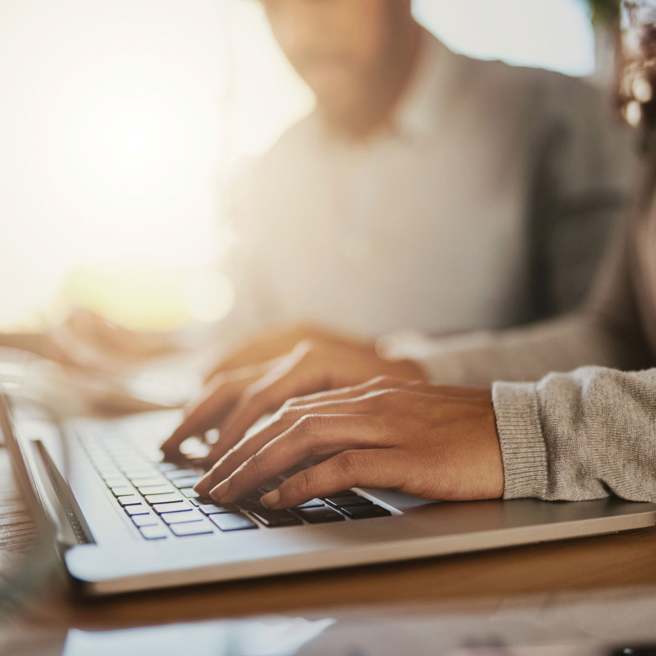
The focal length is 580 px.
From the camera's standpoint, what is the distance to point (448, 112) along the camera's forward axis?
1.46 meters

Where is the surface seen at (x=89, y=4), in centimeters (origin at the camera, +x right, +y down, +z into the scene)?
(-57, -77, 138)

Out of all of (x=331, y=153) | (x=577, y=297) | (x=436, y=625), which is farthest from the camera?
(x=331, y=153)

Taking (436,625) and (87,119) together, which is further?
(87,119)

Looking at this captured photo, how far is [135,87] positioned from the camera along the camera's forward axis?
4.73ft

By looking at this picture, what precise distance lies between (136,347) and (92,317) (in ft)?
0.39

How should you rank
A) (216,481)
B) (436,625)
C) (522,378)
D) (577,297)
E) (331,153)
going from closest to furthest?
(436,625), (216,481), (522,378), (577,297), (331,153)

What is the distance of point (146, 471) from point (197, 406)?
131 mm

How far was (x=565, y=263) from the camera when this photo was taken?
130 centimetres

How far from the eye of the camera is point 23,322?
1.37 meters

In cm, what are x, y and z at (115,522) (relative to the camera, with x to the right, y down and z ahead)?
(-12, 11, 32)

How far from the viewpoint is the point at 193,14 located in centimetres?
144

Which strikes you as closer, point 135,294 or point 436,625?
point 436,625

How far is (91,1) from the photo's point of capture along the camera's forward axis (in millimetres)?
1381

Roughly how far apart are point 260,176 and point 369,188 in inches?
12.0

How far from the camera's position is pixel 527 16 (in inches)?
56.4

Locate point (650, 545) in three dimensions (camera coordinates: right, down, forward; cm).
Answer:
(19, 13, 34)

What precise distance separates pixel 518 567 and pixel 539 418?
116 mm

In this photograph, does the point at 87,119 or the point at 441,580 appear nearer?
the point at 441,580

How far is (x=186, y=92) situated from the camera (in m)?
1.49

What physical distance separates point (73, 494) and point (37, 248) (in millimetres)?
1208

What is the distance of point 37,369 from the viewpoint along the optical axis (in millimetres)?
927

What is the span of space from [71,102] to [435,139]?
2.95 feet
